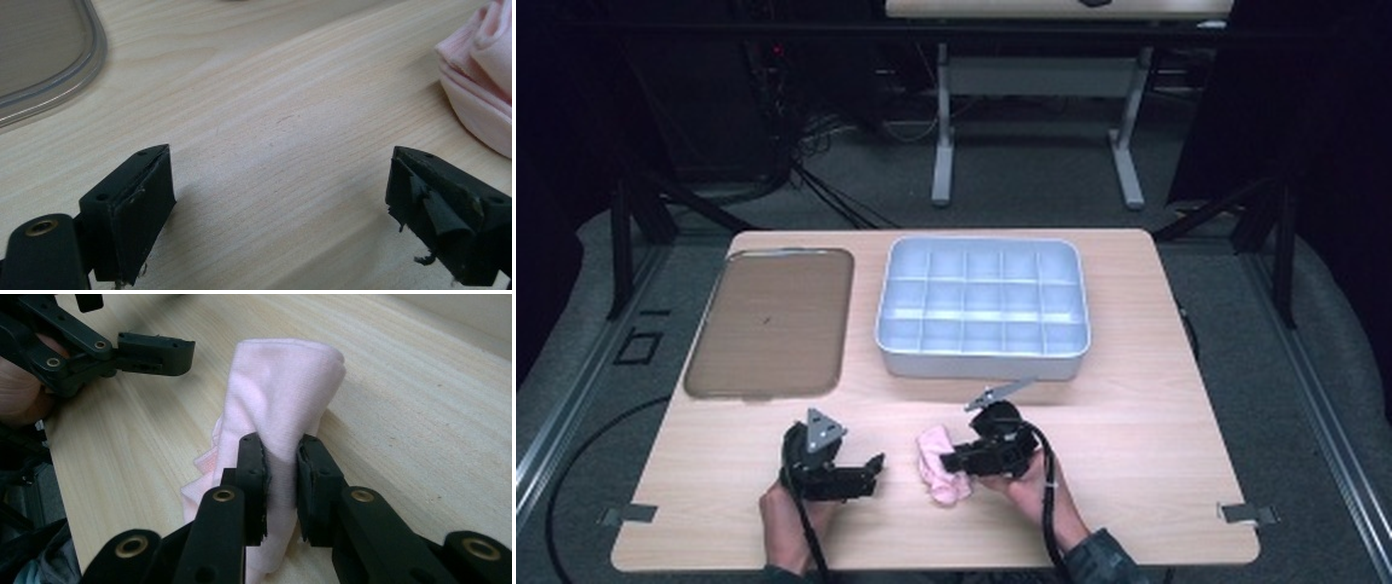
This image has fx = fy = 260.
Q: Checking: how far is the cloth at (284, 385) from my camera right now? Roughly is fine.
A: 86 millimeters
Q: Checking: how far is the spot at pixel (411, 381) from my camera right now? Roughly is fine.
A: 114 millimeters
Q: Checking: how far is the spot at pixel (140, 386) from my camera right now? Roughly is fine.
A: 181 millimeters
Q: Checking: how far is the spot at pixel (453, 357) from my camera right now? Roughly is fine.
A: 110 millimeters
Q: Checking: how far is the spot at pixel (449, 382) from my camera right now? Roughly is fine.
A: 108 millimeters
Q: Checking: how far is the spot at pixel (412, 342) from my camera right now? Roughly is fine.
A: 119 millimeters
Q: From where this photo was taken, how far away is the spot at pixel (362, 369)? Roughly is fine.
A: 124 millimeters
